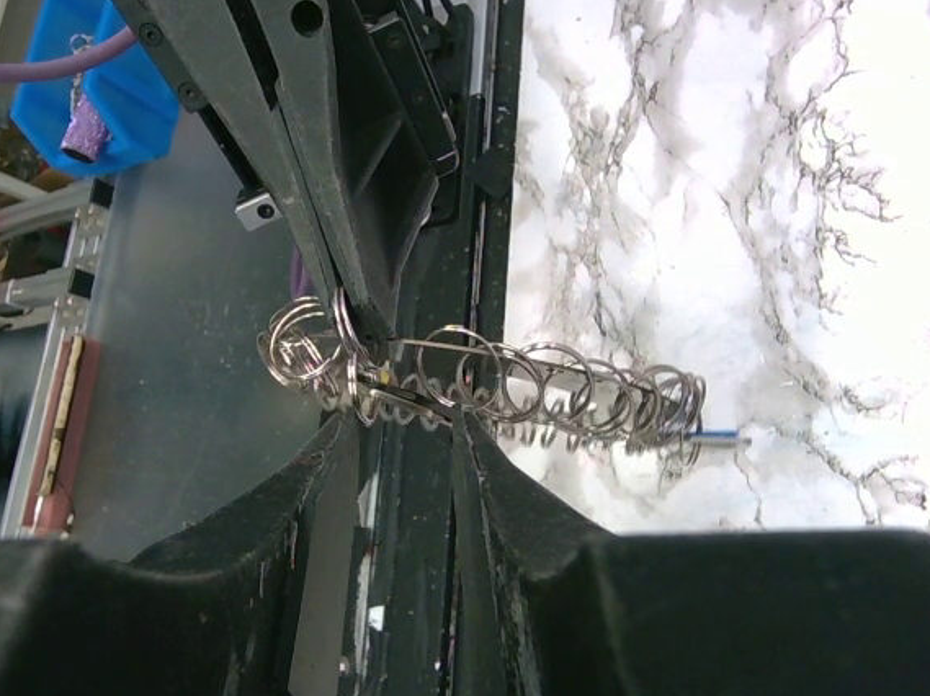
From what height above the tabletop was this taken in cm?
38.8
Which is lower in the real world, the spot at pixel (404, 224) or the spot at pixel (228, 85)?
spot at pixel (404, 224)
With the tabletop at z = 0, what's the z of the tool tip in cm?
26.5
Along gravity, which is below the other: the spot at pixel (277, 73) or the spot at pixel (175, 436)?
spot at pixel (175, 436)
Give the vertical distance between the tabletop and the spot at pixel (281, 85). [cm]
29.5
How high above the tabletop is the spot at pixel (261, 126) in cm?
29.4
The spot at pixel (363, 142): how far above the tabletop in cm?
26.2
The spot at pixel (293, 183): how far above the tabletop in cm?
28.8
